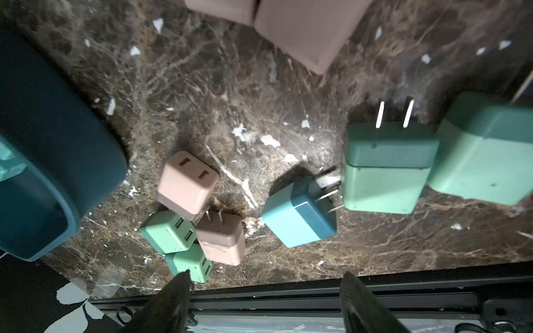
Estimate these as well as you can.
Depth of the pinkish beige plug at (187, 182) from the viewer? Maybe 148 millimetres.
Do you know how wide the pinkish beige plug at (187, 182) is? 41 millimetres
